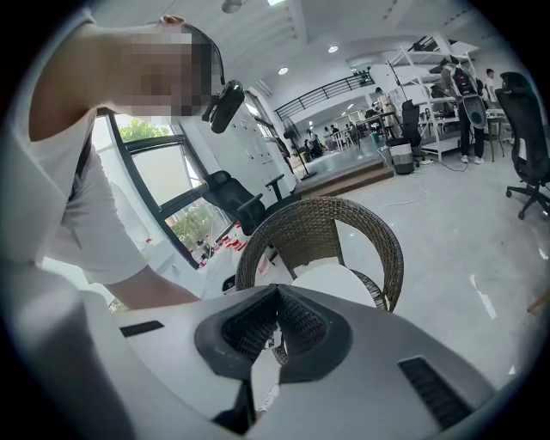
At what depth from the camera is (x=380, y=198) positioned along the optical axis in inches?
52.95

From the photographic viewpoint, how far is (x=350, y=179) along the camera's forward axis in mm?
2021

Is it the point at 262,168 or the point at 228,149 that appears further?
the point at 262,168

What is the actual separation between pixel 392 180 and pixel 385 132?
4.839 feet

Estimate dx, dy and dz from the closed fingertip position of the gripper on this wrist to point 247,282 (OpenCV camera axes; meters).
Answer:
(-0.119, 0.191, 0.355)

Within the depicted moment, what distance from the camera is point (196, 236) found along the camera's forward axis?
1407 millimetres

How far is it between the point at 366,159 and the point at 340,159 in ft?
3.13

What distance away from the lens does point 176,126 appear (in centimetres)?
130.0

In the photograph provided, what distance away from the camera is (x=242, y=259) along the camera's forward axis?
48.9 centimetres

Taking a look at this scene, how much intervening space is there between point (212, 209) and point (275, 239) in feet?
5.11

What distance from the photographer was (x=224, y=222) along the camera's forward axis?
1.89 m

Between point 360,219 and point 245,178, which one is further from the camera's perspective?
point 245,178

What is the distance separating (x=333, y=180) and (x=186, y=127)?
244.9 cm

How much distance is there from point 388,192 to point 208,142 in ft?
7.92

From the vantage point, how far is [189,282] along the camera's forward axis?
635 millimetres

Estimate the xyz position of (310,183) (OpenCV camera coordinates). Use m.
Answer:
(0.625, -0.724, 2.509)

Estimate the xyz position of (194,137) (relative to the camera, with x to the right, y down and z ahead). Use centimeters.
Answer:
(-114.9, -111.4, 138.2)

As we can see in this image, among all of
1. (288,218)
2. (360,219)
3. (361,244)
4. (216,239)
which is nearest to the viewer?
(360,219)

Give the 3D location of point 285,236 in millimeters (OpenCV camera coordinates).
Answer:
(25, 73, 534)

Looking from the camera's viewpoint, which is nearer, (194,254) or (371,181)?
(194,254)

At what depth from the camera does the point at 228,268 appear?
3.829 ft

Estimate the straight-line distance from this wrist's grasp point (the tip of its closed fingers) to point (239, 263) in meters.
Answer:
0.42

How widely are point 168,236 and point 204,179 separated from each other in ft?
3.17

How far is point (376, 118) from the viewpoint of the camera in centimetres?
205.8

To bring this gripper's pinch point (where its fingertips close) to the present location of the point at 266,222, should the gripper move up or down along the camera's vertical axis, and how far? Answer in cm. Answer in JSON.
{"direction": "up", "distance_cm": 4.1}

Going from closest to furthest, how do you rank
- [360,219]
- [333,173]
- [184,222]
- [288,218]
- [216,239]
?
1. [360,219]
2. [288,218]
3. [184,222]
4. [216,239]
5. [333,173]

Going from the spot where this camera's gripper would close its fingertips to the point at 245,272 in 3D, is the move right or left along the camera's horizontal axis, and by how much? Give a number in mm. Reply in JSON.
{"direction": "left", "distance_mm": 127}
